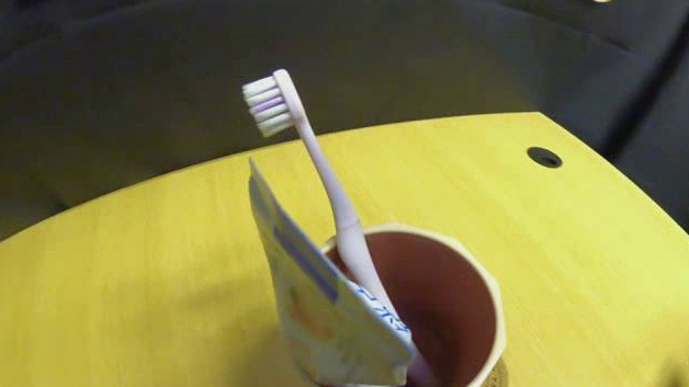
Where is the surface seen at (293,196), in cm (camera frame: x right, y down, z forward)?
(-5.2, 0.3, 35.8)

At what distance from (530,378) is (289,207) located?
0.909ft

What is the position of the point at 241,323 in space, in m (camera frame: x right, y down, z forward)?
(-0.082, 0.108, 0.244)

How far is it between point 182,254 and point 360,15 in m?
0.298

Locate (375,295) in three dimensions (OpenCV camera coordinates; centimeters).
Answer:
(1.0, 3.9, 11.3)

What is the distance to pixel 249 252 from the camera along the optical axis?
11.79 inches

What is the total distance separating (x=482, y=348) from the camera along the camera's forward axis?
101mm

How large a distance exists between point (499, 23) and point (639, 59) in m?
0.362

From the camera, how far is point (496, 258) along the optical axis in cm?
29.4

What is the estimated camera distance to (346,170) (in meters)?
0.391

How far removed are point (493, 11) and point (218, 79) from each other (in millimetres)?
297

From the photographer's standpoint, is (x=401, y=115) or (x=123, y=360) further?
(x=401, y=115)

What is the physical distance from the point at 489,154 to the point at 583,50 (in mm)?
256

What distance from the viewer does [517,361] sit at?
0.689ft

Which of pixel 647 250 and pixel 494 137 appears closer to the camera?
pixel 647 250

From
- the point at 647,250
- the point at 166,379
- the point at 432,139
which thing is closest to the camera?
the point at 166,379

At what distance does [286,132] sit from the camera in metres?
0.415

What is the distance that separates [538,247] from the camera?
0.305m

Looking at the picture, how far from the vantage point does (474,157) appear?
1.395 ft

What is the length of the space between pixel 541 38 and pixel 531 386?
0.457m

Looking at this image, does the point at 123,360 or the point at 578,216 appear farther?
the point at 578,216

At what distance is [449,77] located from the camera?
16.04 inches

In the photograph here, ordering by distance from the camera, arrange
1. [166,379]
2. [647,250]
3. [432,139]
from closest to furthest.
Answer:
[166,379] < [647,250] < [432,139]
